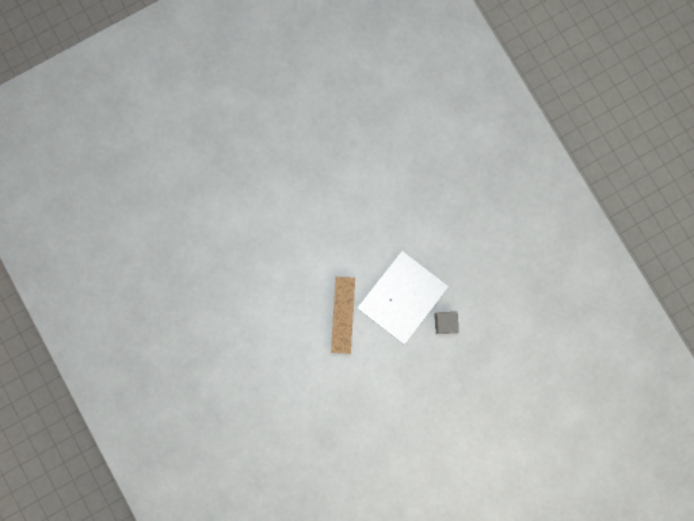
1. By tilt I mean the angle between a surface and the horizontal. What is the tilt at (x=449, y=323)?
Roughly 0 degrees
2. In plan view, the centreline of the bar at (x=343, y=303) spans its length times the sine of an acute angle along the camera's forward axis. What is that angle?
Roughly 87 degrees
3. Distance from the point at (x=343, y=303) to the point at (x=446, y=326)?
Roughly 5.7 inches
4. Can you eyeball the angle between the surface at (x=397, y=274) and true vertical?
Roughly 90 degrees
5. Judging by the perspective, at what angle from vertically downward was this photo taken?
Roughly 7 degrees
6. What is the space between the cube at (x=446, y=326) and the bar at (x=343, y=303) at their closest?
Roughly 4.5 inches
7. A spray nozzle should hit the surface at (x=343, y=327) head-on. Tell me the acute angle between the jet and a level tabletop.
Roughly 90 degrees
